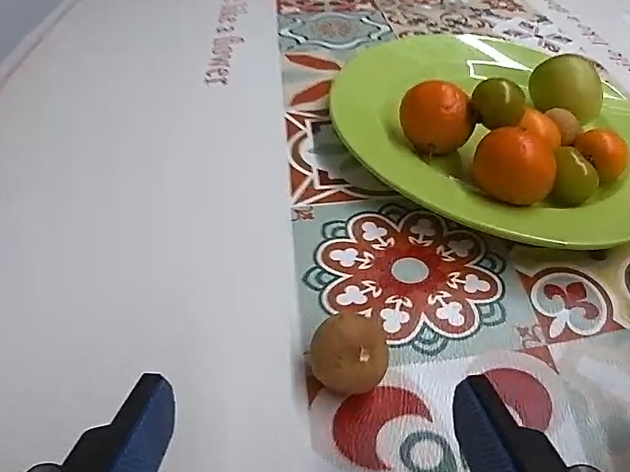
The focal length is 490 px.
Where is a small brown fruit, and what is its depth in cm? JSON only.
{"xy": [348, 354], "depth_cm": 15.7}
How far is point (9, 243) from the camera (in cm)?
22.8
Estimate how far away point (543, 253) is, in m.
0.215
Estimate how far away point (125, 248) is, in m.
0.223
